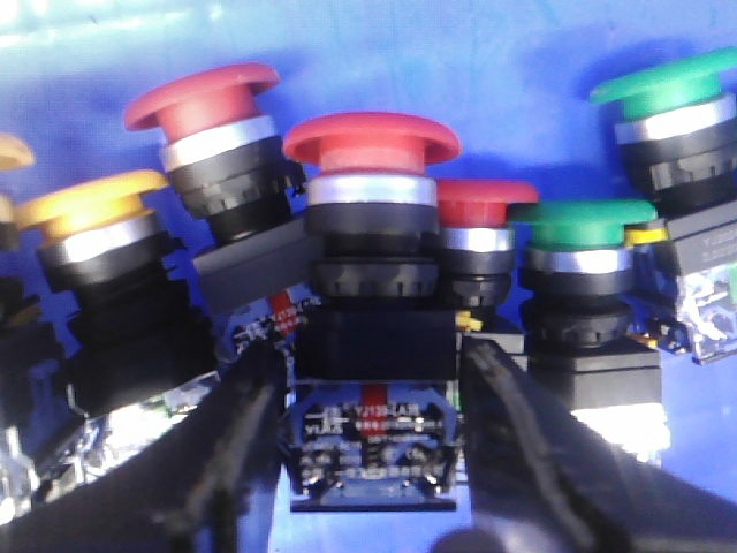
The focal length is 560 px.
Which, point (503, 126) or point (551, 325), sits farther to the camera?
point (503, 126)

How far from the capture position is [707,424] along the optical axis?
183 millimetres

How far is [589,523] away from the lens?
6.4cm

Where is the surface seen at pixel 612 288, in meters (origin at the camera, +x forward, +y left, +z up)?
(0.143, -0.061, -0.010)

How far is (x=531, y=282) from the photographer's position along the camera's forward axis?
151 mm

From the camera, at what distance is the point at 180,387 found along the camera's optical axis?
5.23 inches

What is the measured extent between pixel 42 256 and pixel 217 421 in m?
0.071

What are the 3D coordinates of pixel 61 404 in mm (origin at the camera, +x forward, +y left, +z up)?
(121, 65, -33)

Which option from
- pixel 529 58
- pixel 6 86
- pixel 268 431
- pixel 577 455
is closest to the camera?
pixel 577 455

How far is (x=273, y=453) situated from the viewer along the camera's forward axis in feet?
0.345

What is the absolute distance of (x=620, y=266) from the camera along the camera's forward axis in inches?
5.68

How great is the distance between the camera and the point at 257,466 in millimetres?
91

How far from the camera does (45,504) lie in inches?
2.53

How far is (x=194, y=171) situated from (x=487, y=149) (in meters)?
0.086

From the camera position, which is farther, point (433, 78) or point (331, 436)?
point (433, 78)

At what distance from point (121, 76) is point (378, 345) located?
0.339 ft

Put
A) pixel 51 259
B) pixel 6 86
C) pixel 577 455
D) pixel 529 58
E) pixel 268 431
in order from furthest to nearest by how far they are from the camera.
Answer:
pixel 529 58
pixel 6 86
pixel 51 259
pixel 268 431
pixel 577 455

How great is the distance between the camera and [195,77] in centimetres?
12.5

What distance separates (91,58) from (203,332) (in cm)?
8.0

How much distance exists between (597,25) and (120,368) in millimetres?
163

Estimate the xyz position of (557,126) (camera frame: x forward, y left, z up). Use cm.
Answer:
(17.2, -5.7, 3.8)

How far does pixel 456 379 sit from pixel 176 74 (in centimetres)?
11.0

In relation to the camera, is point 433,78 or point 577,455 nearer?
point 577,455
